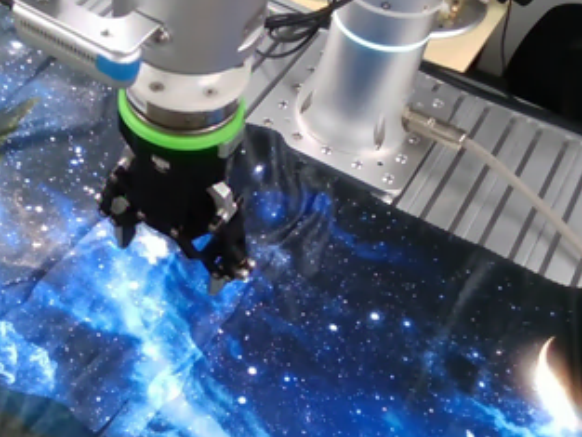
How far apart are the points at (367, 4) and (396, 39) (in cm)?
5.7
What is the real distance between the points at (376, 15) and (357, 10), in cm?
2.5
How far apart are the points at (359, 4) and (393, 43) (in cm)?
6.2
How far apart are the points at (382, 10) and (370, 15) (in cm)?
1.6
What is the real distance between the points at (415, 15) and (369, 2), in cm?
5.6
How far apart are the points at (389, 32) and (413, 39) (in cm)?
3.6
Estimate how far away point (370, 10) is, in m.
0.985
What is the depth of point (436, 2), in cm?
98.4
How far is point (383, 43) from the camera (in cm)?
101.2
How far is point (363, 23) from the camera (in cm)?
100.3
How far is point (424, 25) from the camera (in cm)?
100.3
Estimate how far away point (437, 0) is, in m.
0.985
